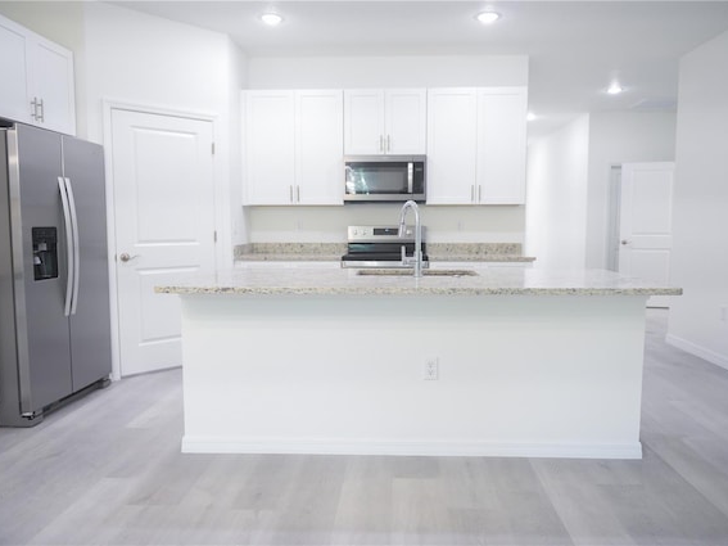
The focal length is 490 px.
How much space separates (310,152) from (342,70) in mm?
872

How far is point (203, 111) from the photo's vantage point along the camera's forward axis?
3.94 m

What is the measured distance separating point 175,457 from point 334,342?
96 cm

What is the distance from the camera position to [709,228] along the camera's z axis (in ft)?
13.2

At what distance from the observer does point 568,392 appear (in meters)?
2.33

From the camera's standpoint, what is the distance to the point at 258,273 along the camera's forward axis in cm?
253

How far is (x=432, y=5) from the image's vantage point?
3.51m

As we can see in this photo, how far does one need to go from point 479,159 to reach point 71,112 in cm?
316

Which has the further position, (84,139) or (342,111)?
(342,111)

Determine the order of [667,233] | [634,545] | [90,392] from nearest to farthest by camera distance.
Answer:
[634,545]
[90,392]
[667,233]

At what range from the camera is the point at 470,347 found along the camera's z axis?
233 centimetres

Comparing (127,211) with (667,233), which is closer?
(127,211)

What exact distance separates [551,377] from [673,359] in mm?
2528

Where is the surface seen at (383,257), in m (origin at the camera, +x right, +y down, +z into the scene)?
(0.18, -0.14, 4.46)

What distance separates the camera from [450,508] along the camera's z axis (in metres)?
1.94

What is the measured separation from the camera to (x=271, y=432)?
7.94 feet

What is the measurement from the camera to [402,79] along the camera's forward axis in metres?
4.49

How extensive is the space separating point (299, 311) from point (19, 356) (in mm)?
1686

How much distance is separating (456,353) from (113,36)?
329cm

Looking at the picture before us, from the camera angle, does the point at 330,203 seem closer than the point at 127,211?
No

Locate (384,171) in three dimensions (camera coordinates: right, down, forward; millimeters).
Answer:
(180, -878, 4247)

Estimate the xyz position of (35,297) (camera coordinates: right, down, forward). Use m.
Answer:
(-1.87, 0.14, 2.83)

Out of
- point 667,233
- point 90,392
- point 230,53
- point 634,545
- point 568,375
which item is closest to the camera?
point 634,545
